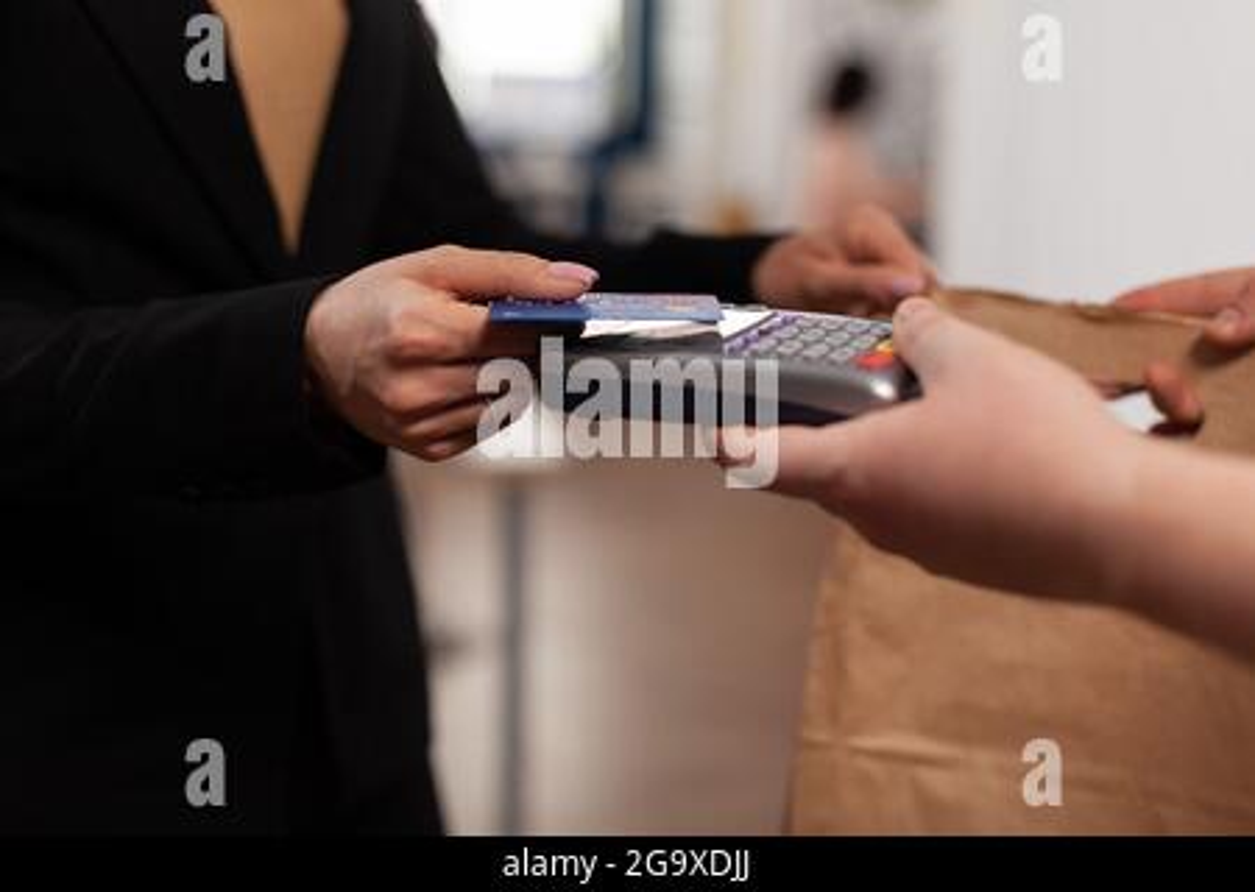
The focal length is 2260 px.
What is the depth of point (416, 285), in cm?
77.2
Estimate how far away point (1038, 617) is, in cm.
94.8
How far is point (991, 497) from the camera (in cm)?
71.3
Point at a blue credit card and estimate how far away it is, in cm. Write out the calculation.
Location: (612, 310)
Edges: (489, 310), (720, 308)
Size in pixels = sqrt((720 - 489)^2 + (310 - 308)^2) = 231 px
Actual size: about 8.0 cm
Depth = focal length * actual size / size in pixels = 2260 * 8.0 / 231 = 78.3 cm
